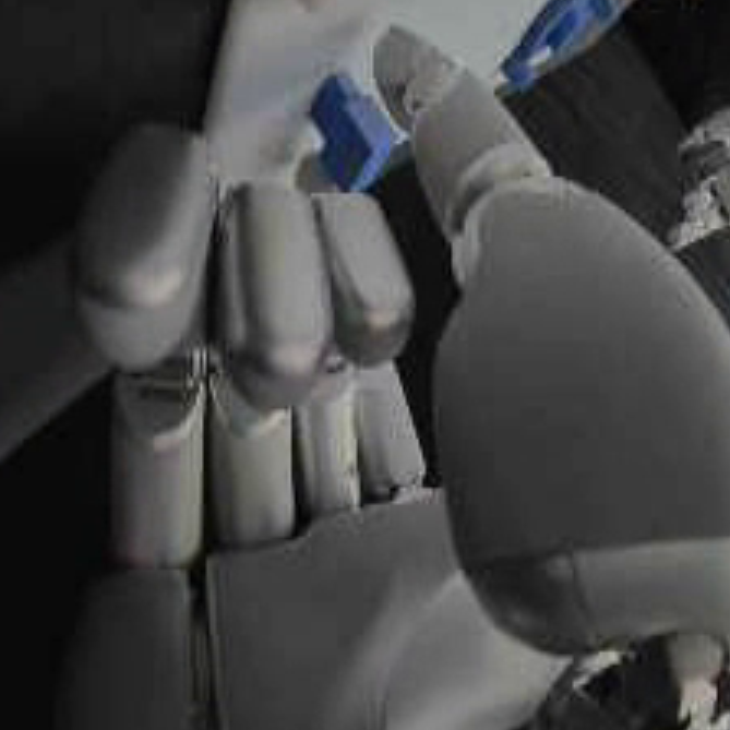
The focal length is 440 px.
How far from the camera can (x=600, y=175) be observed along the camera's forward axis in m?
1.205

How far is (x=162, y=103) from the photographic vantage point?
0.296 ft

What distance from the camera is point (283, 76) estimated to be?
0.103m

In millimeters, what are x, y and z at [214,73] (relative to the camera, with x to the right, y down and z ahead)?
(-38, -54, 93)

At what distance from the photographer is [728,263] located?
1739 mm

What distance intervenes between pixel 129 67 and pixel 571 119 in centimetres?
145.3

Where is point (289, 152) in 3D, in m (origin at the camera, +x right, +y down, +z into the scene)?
(-0.027, -0.058, 0.144)

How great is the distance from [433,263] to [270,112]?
700mm

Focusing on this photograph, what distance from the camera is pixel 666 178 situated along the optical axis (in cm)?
154.1

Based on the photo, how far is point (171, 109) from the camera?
95 mm

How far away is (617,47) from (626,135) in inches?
24.80

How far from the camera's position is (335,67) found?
11.6 centimetres

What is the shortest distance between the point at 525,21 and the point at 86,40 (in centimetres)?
23.1

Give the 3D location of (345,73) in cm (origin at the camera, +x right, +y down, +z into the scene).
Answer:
(-0.7, -6.9, 12.0)

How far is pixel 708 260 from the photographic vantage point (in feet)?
5.158

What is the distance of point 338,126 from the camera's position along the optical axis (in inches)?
4.72

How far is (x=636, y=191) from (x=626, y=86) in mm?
635
